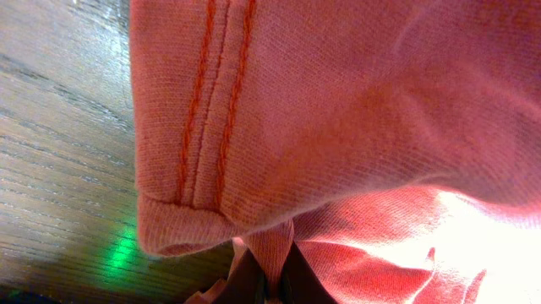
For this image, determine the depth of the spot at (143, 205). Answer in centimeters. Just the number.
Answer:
6.3
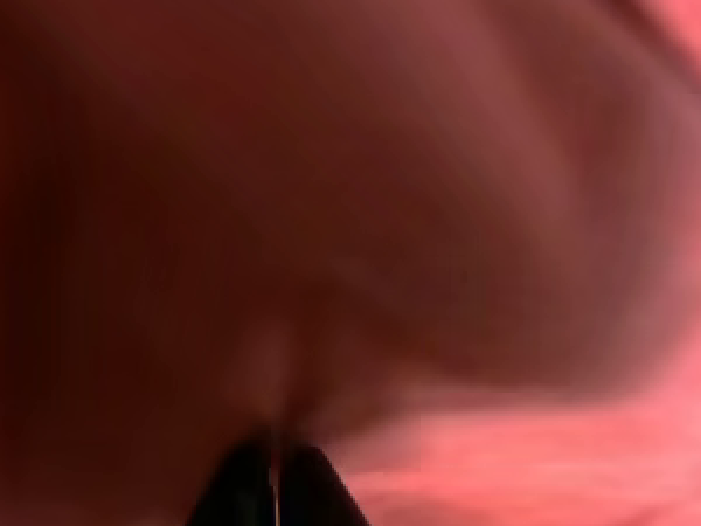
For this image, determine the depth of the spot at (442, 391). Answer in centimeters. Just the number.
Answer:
11.6
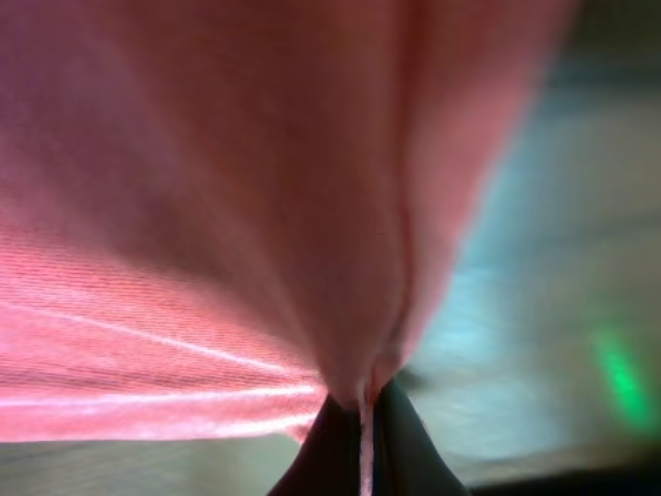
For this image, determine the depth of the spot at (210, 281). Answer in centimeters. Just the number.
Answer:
9.3
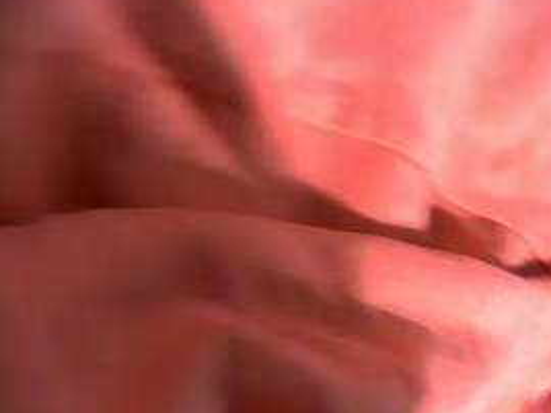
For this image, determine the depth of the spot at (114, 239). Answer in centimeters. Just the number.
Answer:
10.3
